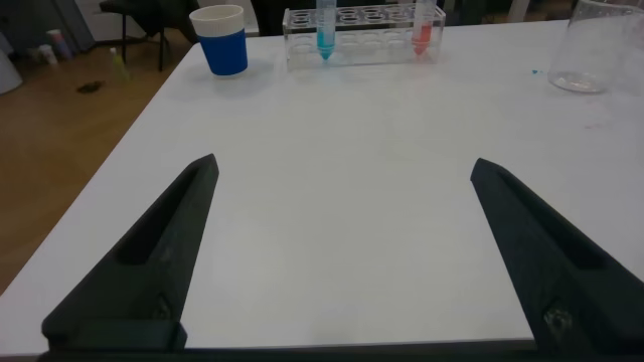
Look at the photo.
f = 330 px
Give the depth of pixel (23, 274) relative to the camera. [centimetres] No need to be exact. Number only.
26

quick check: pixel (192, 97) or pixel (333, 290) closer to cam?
pixel (333, 290)

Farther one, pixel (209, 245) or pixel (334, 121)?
pixel (334, 121)

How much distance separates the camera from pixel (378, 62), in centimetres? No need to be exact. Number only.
52

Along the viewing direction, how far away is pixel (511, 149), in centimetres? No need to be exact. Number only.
35

